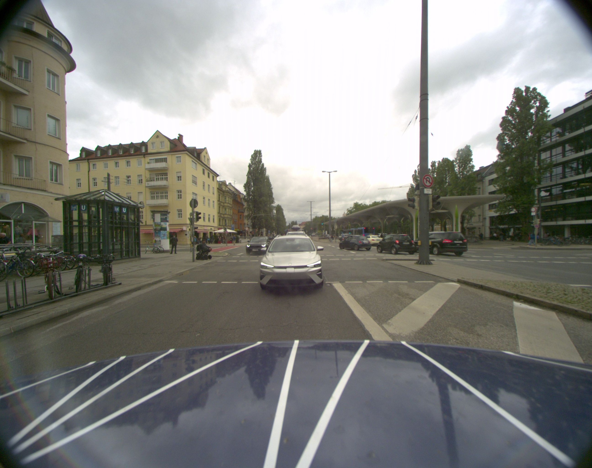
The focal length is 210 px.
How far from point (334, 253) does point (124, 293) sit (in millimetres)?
14439

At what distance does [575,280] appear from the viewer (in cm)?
704

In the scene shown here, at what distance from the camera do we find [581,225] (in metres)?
36.8

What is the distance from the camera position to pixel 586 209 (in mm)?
35750

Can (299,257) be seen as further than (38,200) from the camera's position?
No

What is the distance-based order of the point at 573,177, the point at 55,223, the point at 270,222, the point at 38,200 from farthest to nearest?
the point at 270,222
the point at 573,177
the point at 55,223
the point at 38,200

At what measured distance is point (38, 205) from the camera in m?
16.0

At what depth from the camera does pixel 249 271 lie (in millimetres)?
9720

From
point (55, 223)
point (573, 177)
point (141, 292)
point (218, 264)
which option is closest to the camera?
point (141, 292)

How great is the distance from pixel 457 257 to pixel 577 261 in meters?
6.15

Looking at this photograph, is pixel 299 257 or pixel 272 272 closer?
pixel 272 272

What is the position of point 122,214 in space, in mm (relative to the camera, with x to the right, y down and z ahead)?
(-10050, -1238, 11994)

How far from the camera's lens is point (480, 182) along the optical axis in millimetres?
56455

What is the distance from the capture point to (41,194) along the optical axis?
16.2 m

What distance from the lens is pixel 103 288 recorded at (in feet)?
19.7

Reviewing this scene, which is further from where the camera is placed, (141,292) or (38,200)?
(38,200)

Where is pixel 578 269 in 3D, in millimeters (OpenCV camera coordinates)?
(12466, 1477, 9201)

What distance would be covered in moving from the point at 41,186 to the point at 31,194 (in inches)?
44.4

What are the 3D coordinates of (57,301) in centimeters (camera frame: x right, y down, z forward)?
(-558, 152, 484)

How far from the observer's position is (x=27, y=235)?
16.5 metres

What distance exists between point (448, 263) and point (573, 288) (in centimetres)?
501

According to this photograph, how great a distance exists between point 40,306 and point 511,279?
44.9 ft

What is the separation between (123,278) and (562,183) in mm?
60987
